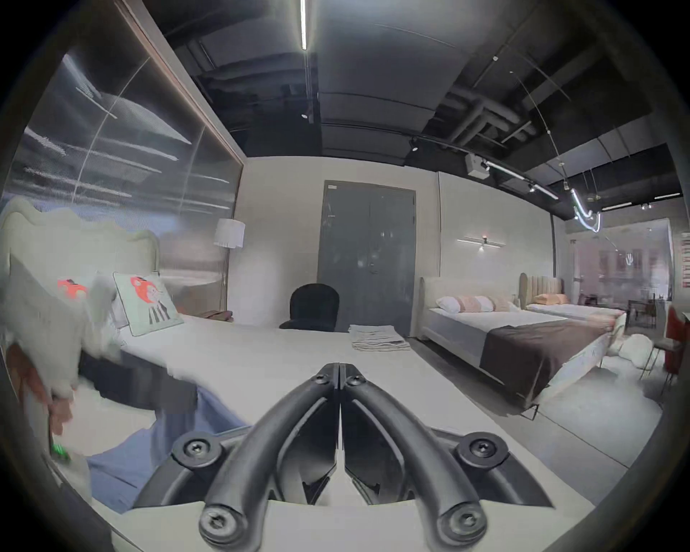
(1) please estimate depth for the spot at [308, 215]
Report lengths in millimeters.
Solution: about 2831 millimeters
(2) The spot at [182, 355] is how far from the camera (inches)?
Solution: about 25.0 inches
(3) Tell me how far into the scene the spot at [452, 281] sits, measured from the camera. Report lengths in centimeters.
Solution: about 280.9 centimeters
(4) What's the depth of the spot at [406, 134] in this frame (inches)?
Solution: about 83.9 inches
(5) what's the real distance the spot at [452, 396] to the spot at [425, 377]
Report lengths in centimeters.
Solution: about 15.7 centimeters
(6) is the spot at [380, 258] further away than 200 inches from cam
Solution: no
